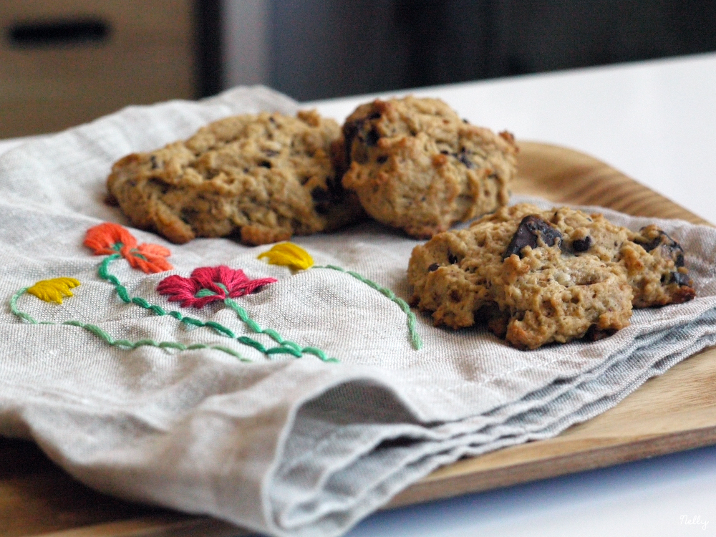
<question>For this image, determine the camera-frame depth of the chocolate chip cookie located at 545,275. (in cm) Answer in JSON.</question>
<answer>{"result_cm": 34}</answer>
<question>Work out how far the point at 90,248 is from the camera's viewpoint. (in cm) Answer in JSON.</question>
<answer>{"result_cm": 38}</answer>
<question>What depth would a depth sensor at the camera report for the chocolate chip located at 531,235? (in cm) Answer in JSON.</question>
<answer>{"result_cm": 35}</answer>
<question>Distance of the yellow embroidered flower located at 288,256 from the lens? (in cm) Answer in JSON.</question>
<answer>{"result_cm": 38}</answer>
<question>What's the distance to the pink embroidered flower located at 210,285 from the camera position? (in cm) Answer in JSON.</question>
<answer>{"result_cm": 35}</answer>
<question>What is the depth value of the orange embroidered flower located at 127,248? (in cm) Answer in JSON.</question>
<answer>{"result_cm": 38}</answer>
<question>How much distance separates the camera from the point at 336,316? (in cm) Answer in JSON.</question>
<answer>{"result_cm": 34}</answer>
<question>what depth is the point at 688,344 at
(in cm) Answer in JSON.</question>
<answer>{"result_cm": 34}</answer>
